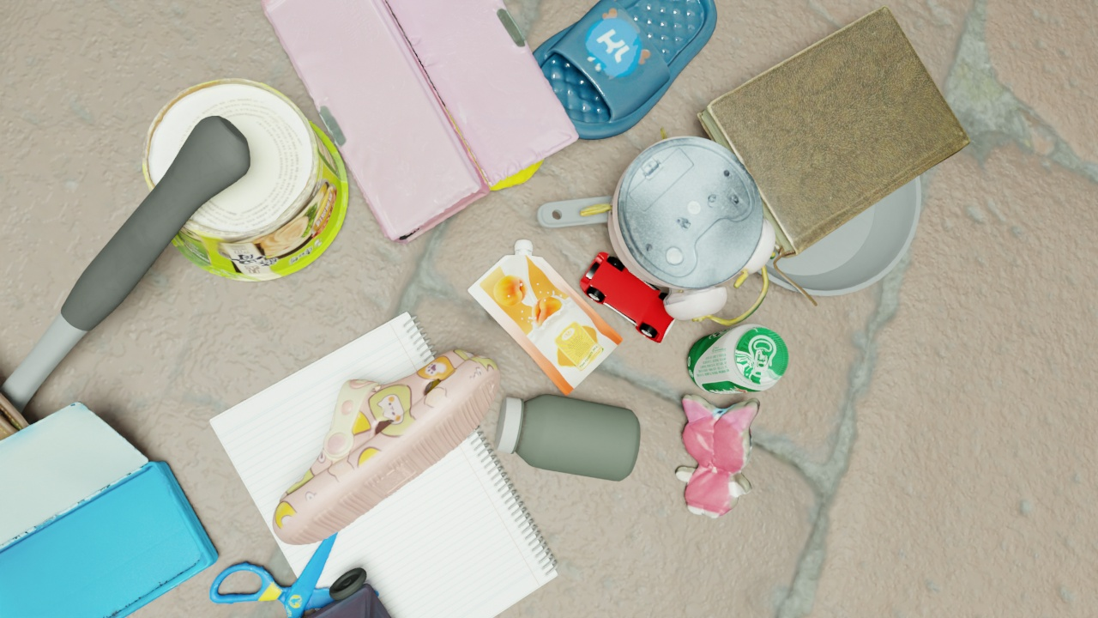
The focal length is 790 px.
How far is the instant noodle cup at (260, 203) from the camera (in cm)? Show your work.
Edge pixels: (145, 179), (348, 179)
True span across the view ≈ 15.3 cm
Span in pixels = 348 - 145 = 203 px
Distance from the camera = focal length * true span / span in pixels = 790 * 15.3 / 203 = 59.5 cm
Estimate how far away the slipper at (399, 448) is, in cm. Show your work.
Edge pixels: (271, 524), (496, 365)
True span across the view ≈ 20.5 cm
Span in pixels = sqrt((496 - 271)^2 + (524 - 365)^2) = 276 px
Distance from the camera = focal length * true span / span in pixels = 790 * 20.5 / 276 = 58.7 cm
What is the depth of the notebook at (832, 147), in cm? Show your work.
Edge pixels: (752, 178), (927, 70)
True span across the view ≈ 17.7 cm
Span in pixels = sqrt((927 - 752)^2 + (178 - 70)^2) = 206 px
Distance from the camera = focal length * true span / span in pixels = 790 * 17.7 / 206 = 67.9 cm
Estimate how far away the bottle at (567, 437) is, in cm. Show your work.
Edge pixels: (498, 421), (639, 447)
True span across the view ≈ 11.5 cm
Span in pixels = sqrt((639 - 498)^2 + (447 - 421)^2) = 143 px
Distance from the camera = focal length * true span / span in pixels = 790 * 11.5 / 143 = 63.5 cm
